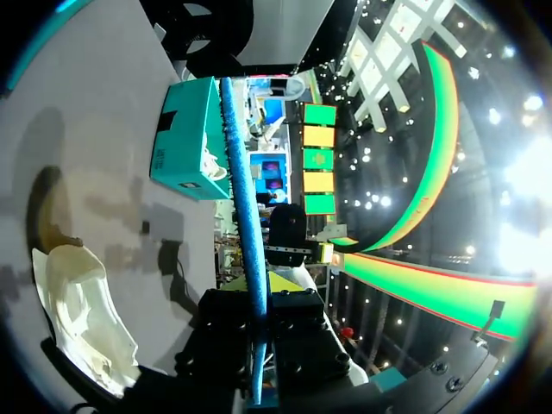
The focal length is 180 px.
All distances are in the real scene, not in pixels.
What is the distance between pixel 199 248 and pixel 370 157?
6.223 meters

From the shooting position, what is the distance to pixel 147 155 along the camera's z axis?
0.352m

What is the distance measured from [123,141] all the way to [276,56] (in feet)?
5.774

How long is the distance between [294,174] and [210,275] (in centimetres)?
668.4

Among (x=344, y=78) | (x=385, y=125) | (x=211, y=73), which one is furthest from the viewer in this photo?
(x=344, y=78)

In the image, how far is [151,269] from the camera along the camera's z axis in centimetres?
35.4

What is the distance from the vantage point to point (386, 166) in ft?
15.191

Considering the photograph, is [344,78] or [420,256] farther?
[344,78]

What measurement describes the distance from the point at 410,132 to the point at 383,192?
6.708ft

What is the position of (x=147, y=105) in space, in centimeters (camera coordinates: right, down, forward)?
(-29.6, -24.5, 31.9)

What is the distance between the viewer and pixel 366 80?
4476 millimetres

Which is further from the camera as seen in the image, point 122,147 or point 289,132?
point 289,132

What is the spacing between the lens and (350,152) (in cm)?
640.2

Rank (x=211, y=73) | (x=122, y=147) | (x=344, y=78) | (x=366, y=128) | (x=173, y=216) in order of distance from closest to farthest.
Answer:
(x=122, y=147) → (x=173, y=216) → (x=211, y=73) → (x=366, y=128) → (x=344, y=78)

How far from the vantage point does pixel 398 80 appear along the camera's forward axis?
10.809 feet

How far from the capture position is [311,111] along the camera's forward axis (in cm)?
637.4

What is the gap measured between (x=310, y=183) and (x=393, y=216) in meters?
3.609

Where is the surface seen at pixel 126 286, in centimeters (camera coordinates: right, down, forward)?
(-28.2, 15.8, 24.9)

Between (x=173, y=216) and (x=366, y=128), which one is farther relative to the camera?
(x=366, y=128)

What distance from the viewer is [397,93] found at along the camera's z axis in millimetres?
3408

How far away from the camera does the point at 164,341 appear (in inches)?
12.63

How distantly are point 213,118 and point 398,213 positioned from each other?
17.163ft

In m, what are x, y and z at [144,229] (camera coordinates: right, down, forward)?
(-0.288, 0.054, 0.346)
